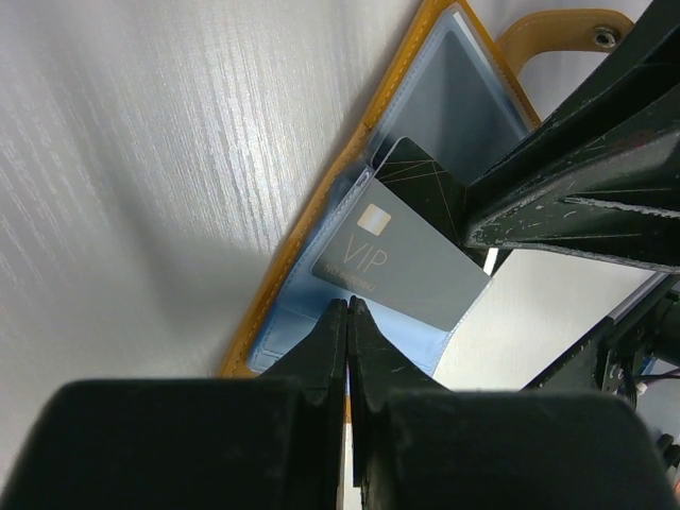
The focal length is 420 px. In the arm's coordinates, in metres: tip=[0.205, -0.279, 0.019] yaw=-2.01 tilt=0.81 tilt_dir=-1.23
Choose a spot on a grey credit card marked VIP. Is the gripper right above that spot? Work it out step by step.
Grey credit card marked VIP: at (386, 255)
Spot straight below the gripper: (332, 299)
Gap right in the image ≈ 0.016 m
Gap up in the image ≈ 0.018 m
Image right, in the arm's axes = (cos(yaw), sin(yaw)) = (cos(-2.01), sin(-2.01)) = (-0.425, -0.905)
Image up, in the arm's axes = (-sin(yaw), cos(yaw)) = (0.905, -0.425)
Move = gap right × image right + gap up × image up = 0.016 × (-0.425, -0.905) + 0.018 × (0.905, -0.425) = (0.009, -0.022) m
Target = tip + move = (0.205, -0.279) + (0.009, -0.022) = (0.214, -0.301) m
Length of the move = √(0.009² + (-0.022)²) = 0.024 m
Lined up (within 0.02 m)? 0.024 ≥ 0.02, so no
